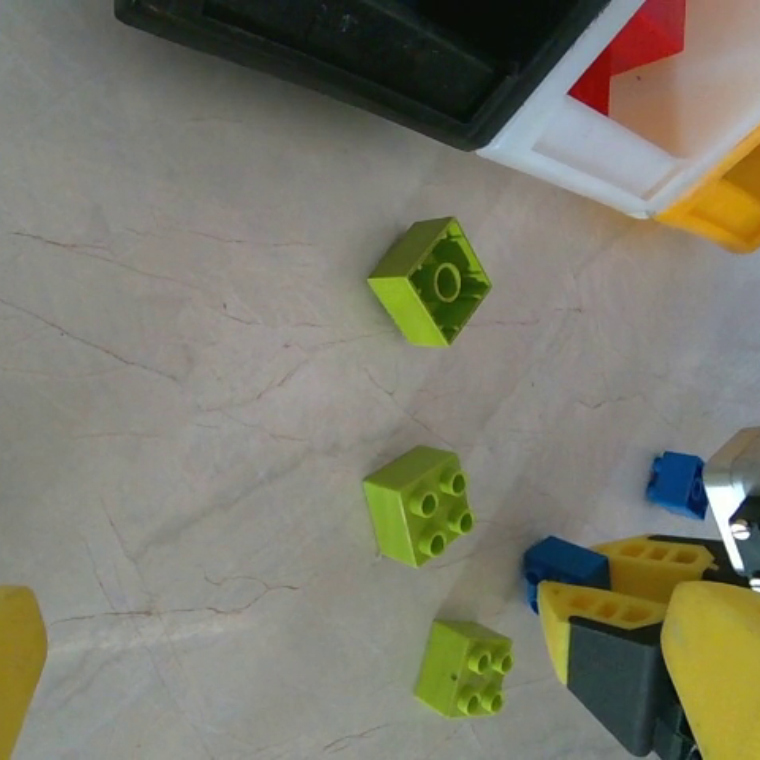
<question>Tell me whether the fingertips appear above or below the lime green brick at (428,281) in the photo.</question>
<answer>Below</answer>
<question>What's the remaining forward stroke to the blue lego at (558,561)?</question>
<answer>About 15.2 centimeters</answer>
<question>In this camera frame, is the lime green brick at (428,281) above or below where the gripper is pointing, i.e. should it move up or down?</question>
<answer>Up</answer>
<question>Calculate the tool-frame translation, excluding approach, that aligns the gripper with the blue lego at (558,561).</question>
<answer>Right 9.7 centimeters and down 12.7 centimeters</answer>
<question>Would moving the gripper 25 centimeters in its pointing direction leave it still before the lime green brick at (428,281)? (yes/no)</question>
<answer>No</answer>
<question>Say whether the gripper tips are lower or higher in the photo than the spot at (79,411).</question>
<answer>Lower</answer>
